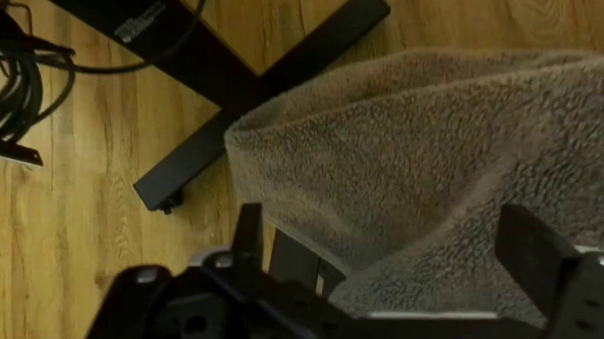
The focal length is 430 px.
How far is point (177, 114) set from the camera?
3.074 feet

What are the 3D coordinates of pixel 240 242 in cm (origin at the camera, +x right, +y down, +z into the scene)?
(-1.8, 2.2, 12.8)

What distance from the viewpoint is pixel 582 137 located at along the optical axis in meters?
0.209

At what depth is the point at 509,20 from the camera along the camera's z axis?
801 mm

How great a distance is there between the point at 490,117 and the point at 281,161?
147mm

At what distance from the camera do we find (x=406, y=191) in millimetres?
279

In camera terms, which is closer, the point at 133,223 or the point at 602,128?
the point at 602,128

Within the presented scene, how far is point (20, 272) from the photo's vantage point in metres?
0.984

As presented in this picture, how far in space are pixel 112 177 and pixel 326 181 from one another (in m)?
0.782

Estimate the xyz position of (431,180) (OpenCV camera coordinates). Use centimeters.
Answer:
(8.0, 0.7, 26.5)

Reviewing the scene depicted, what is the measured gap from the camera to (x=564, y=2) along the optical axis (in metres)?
0.784

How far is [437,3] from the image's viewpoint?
835 millimetres

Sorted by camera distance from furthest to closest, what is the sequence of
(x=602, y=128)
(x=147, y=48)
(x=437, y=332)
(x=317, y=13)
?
(x=317, y=13) > (x=147, y=48) > (x=602, y=128) > (x=437, y=332)

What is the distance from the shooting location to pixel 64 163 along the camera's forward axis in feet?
3.259

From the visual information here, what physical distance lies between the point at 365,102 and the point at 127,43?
292mm

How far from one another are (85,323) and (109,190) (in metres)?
0.288

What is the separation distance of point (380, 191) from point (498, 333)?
0.656 ft

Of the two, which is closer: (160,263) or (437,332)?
(437,332)

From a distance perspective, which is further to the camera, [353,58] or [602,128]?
[353,58]

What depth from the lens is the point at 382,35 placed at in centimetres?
85.1

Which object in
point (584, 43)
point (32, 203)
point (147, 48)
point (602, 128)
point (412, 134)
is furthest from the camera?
point (32, 203)

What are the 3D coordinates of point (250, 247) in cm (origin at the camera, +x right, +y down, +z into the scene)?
(-1.5, 2.3, 12.5)

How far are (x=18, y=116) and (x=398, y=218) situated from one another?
0.314m
